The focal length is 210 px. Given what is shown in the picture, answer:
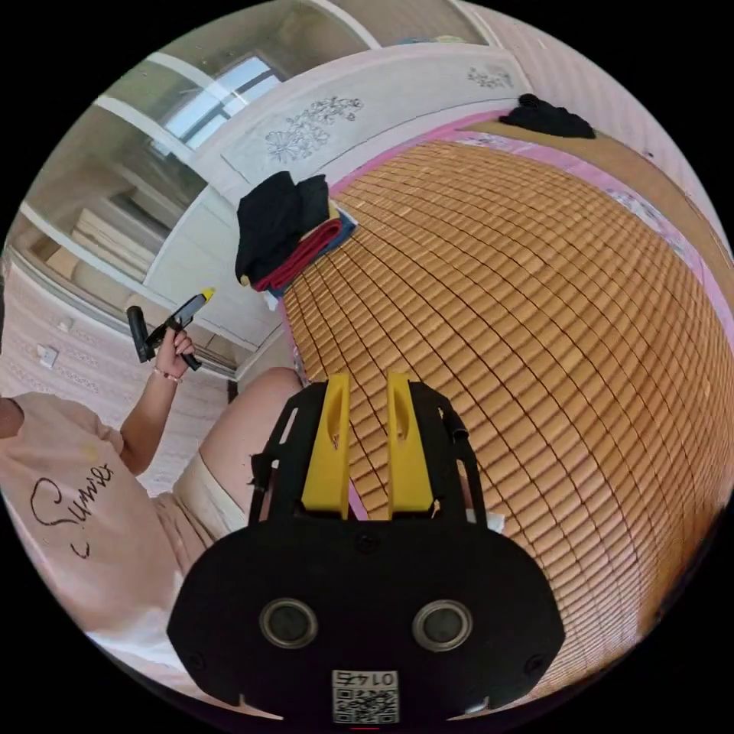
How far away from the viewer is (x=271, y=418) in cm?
29.9

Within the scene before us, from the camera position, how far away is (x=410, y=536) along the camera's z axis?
45 millimetres

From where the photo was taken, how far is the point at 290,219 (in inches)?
15.84

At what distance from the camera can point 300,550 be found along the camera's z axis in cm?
4.1

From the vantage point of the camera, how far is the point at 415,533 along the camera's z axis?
45 millimetres

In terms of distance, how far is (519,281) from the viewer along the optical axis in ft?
0.771

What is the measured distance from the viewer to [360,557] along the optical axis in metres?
0.040

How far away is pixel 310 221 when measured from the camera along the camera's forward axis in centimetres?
39.6

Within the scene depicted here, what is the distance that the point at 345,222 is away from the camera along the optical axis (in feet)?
1.411
